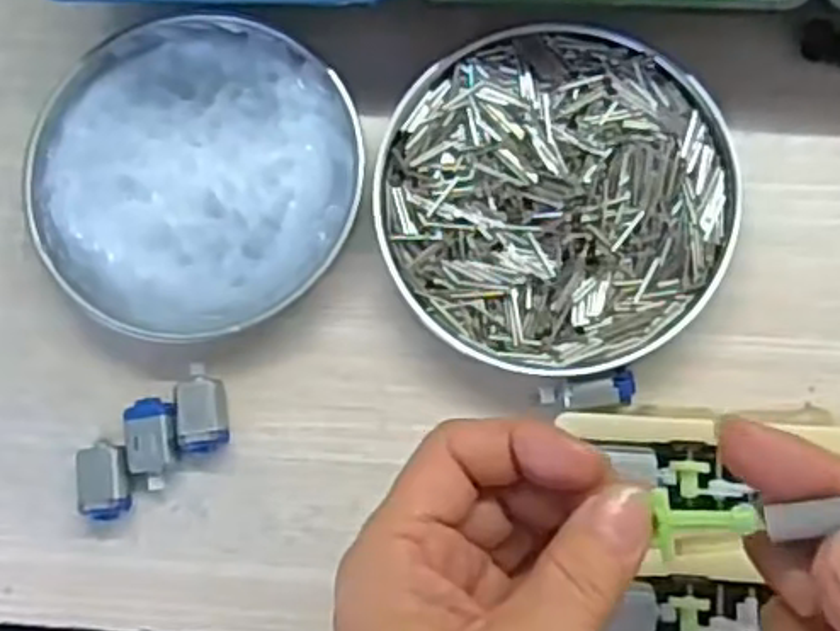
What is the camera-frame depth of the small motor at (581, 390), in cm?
36.2
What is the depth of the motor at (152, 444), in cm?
37.1
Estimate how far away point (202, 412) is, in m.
0.366
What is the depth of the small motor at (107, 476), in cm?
36.9
